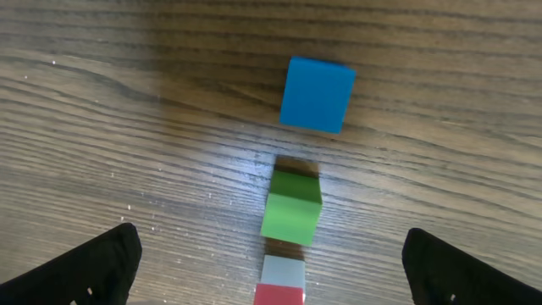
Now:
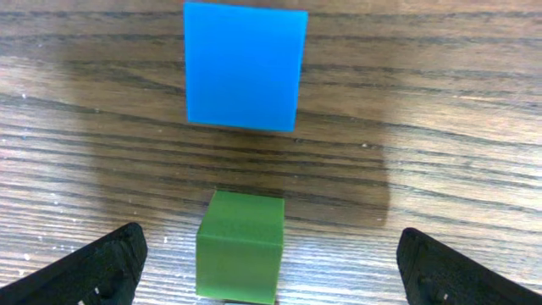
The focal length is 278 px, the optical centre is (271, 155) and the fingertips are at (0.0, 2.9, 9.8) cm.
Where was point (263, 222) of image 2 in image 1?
[308, 191]
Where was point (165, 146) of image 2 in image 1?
[244, 137]
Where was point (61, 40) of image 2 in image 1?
[191, 64]
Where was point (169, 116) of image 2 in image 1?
[251, 117]
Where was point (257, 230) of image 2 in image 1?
[305, 195]
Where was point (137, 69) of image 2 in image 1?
[236, 85]
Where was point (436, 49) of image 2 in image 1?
[428, 91]
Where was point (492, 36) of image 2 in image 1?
[462, 87]
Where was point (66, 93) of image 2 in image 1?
[186, 97]
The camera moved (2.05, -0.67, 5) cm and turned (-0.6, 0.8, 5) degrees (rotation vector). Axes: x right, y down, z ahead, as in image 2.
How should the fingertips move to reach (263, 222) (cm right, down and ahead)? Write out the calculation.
In image 1: (308, 191)
Lens distortion: small
With the camera's turn undone = (308, 191) rotated by (0.6, -0.8, -5) degrees = (307, 185)
Shift in x = 307 - 263 = 44 px
Pixels from centre = 307 - 271 = 36 px
Depth = (focal length * move right - pixels from centre * move ahead) / shift = (278 * 2.05 - 36 * 5) / 44 = (569.9 - 180) / 44 = 389.9 / 44 = 8.9 cm
Right of the camera = (x - centre x) * depth / focal length = (263 - 271) * 8.9 / 278 = -0.3 cm
Down from the camera = (y - centre y) * depth / focal length = (222 - 155) * 8.9 / 278 = 2.1 cm
From the fingertips = (right, down, depth) - fingertips = (-0.3, 2.1, 8.9) - (0.0, 2.9, 9.8) = (-0.3, -0.8, -0.9) cm
Would closing now pinch that exact spot? maybe
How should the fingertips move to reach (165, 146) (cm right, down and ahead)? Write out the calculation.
In image 1: (244, 137)
Lens distortion: small
With the camera's turn undone = (244, 137) rotated by (0.6, -0.8, -5) degrees = (238, 137)
Shift in x = 238 - 165 = 73 px
Pixels from centre = 238 - 271 = -33 px
Depth = (focal length * move right - pixels from centre * move ahead) / shift = (278 * 2.05 - (-33) * 5) / 73 = (569.9 - (-165)) / 73 = 734.9 / 73 = 10.1 cm
Right of the camera = (x - centre x) * depth / focal length = (165 - 271) * 10.1 / 278 = -3.9 cm
Down from the camera = (y - centre y) * depth / focal length = (146 - 155) * 10.1 / 278 = -0.3 cm
From the fingertips = (right, down, depth) - fingertips = (-3.9, -0.3, 10.1) - (0.0, 2.9, 9.8) = (-3.9, -3.2, 0.3) cm
Would closing now pinch that exact spot? no
